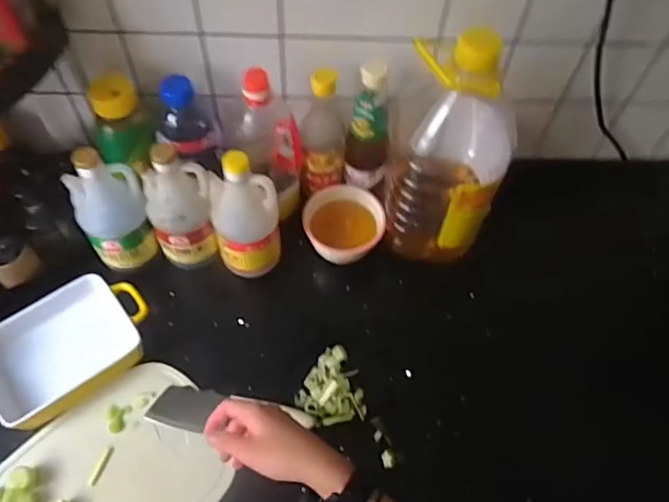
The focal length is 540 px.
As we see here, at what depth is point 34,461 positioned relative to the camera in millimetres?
652

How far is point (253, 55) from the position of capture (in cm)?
71.4

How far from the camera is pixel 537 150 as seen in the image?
88.5 cm

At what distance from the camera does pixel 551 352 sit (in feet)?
2.51

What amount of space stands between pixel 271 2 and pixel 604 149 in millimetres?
567

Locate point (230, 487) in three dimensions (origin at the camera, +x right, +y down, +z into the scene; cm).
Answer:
(-12.9, 29.1, 66.1)

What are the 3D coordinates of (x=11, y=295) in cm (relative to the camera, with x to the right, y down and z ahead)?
(-46.0, 6.3, 76.5)

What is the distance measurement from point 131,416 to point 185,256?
0.726 ft

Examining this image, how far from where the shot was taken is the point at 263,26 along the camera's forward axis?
67.5 centimetres

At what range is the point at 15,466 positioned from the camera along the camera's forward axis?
0.65m

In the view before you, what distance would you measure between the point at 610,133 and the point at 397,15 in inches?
16.36

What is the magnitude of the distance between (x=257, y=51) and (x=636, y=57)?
1.716ft

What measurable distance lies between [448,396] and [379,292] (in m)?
0.18

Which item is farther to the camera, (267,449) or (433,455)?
(433,455)

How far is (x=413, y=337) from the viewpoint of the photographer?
766 millimetres

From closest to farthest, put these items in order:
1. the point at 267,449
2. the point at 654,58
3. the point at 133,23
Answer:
1. the point at 267,449
2. the point at 133,23
3. the point at 654,58

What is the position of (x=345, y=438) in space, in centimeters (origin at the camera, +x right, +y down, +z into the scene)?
(1.4, 24.0, 68.6)

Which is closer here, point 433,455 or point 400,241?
point 433,455

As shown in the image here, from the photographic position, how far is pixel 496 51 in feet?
1.94

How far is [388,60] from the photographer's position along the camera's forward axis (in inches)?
26.41

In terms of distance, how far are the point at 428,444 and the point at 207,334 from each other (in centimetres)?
33.4

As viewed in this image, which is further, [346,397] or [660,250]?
[660,250]

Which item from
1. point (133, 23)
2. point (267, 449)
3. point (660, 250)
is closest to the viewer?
point (267, 449)
